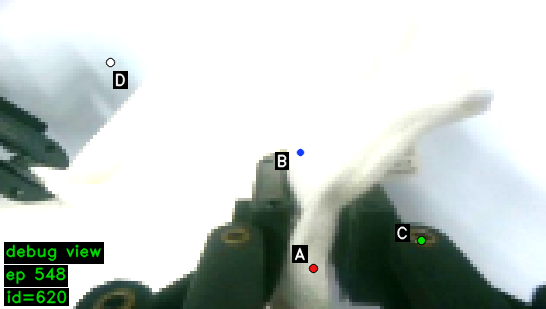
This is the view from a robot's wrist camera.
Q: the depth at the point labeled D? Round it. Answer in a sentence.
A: Seen from the camera, the point labeled D lies at a depth of 10 inches.
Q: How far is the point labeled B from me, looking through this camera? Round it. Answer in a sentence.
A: The point labeled B sits 4 inches from the camera.
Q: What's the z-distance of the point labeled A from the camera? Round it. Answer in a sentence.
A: The point labeled A lies at roughly 3 inches from the camera.
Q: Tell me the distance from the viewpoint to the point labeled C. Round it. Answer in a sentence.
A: The photo places the point labeled C at a depth of 3 inches.
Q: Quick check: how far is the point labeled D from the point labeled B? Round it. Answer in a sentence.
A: Going straight from the point labeled D to the point labeled B covers 8 inches.
